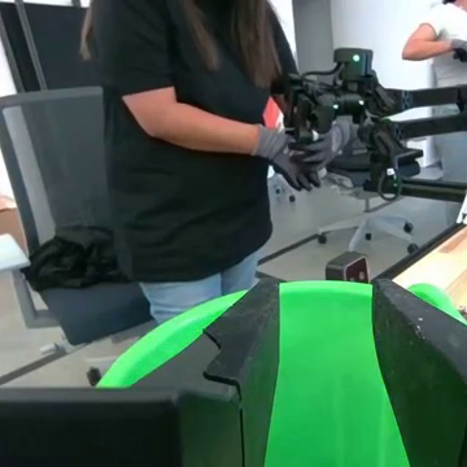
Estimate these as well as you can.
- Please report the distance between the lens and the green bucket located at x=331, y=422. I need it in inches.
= 9.6
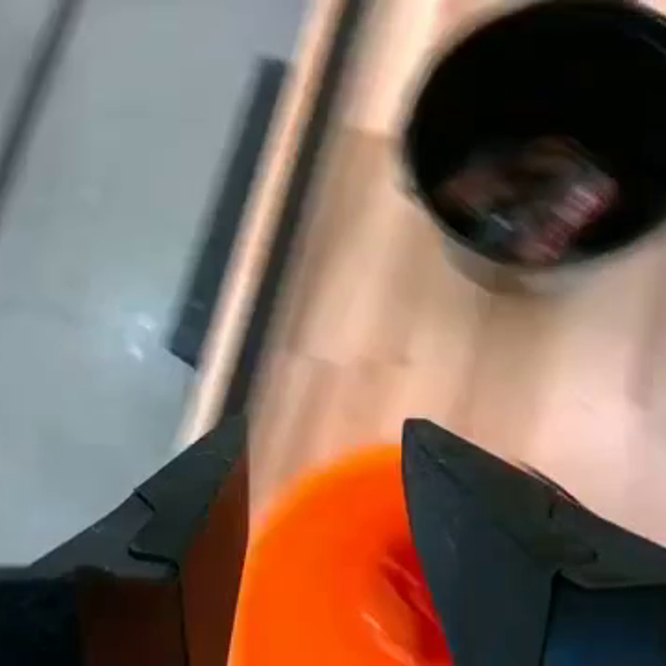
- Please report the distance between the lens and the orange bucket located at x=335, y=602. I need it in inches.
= 14.0
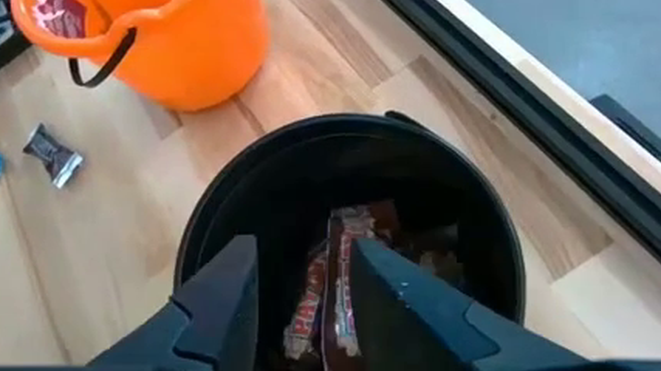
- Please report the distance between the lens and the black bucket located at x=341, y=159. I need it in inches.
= 10.2
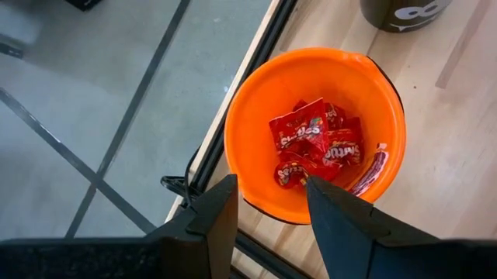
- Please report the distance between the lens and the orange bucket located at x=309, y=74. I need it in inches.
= 10.7
